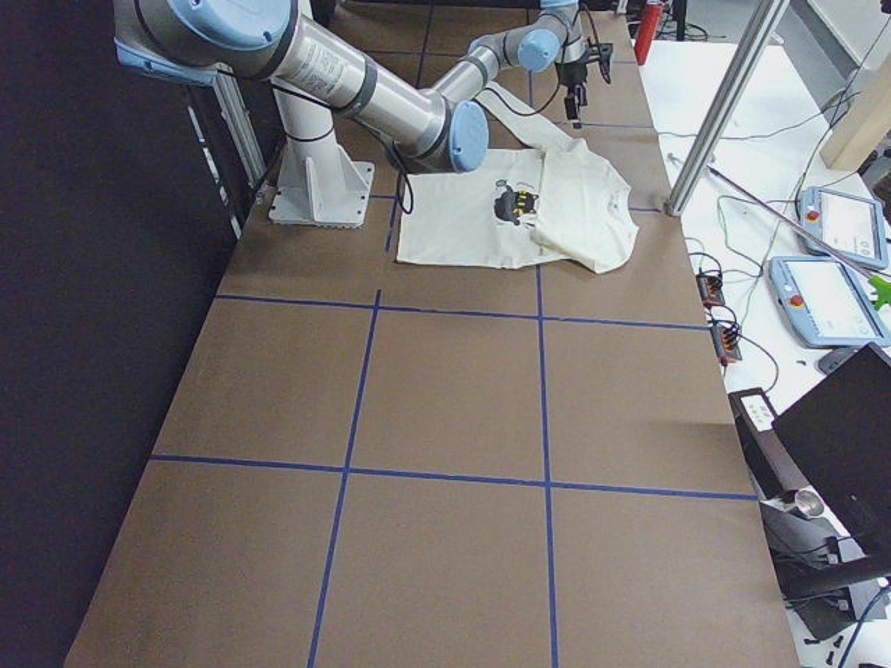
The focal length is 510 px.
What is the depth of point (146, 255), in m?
1.049
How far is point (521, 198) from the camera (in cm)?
148.0
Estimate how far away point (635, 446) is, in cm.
105.4
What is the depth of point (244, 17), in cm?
55.6
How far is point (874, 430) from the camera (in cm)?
80.0
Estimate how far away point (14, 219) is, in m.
0.722
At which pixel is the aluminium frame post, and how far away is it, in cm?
(763, 22), 101.5 cm
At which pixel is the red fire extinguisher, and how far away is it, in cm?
(649, 22), 196.7 cm
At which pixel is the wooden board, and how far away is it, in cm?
(863, 125), 159.2 cm
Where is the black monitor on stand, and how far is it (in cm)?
(820, 466), 92.7 cm
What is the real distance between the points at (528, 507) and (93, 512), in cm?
81.2
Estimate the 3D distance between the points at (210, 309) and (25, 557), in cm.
60.6
